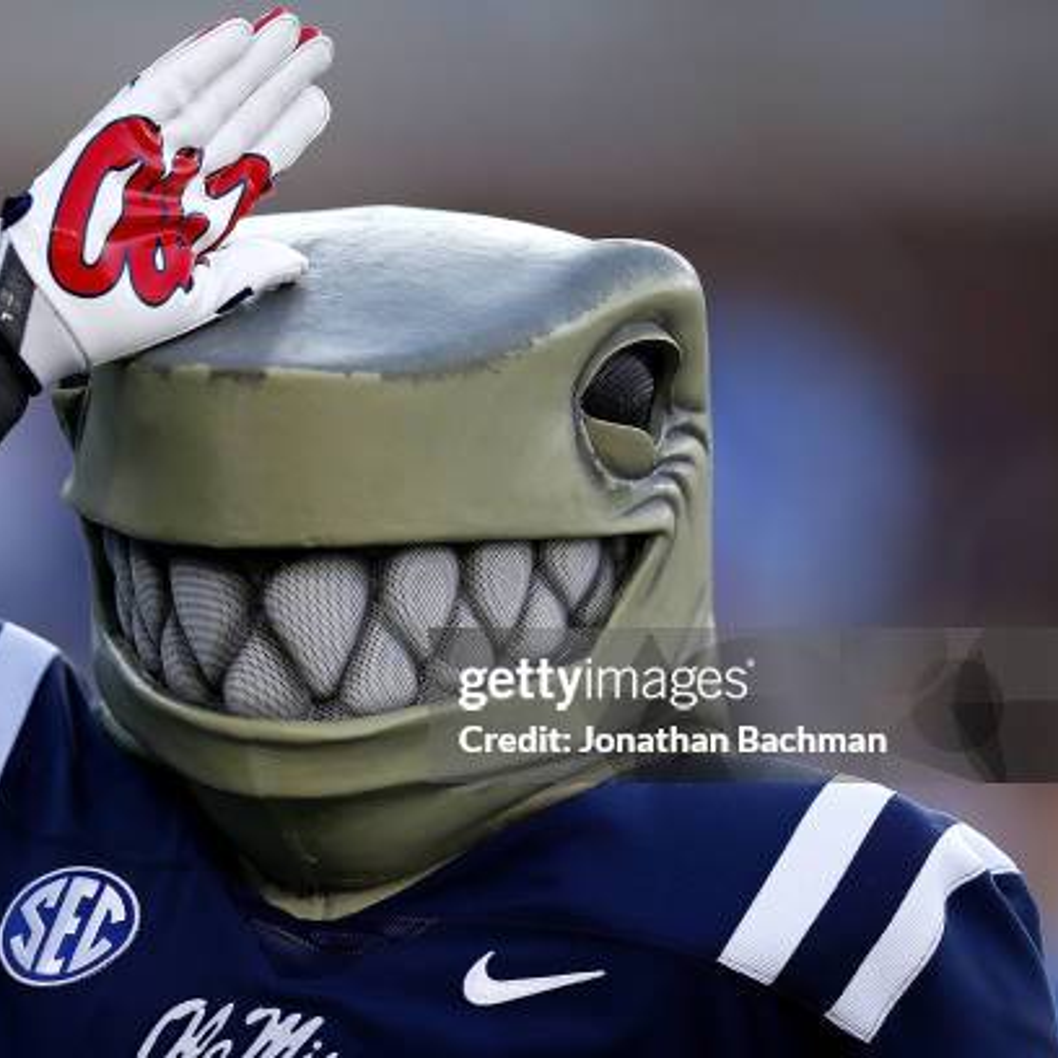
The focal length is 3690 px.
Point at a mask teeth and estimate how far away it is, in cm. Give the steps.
Position in the image: (353, 618)
Edge pixels: (115, 634), (613, 602)
Apparent span = √((613 − 115)² + (634 − 602)²) = 499 px
True span ≈ 28.7 cm
Distance = focal length × true span / apparent span = 3690 × 28.7 / 499 = 212.2 cm
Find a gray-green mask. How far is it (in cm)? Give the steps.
Position in the image: (390, 530)
Edge pixels: (193, 789), (613, 245)
Apparent span = √((613 − 193)² + (789 − 245)²) = 687 px
True span ≈ 39.6 cm
Distance = focal length × true span / apparent span = 3690 × 39.6 / 687 = 212.7 cm
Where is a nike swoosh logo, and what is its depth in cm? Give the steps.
Position in the image: (514, 986)
Edge pixels: (462, 986), (602, 976)
Apparent span = √((602 − 462)² + (986 − 976)²) = 140 px
True span ≈ 8.1 cm
Distance = focal length × true span / apparent span = 3690 × 8.1 / 140 = 213.5 cm
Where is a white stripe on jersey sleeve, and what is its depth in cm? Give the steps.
Position in the image: (914, 929)
Edge pixels: (846, 1030), (978, 833)
Apparent span = √((978 − 846)² + (1030 − 833)²) = 237 px
True span ≈ 13.2 cm
Distance = focal length × true span / apparent span = 3690 × 13.2 / 237 = 205.5 cm
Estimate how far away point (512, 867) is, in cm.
216.3
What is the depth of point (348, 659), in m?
2.11
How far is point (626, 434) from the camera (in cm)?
217.5
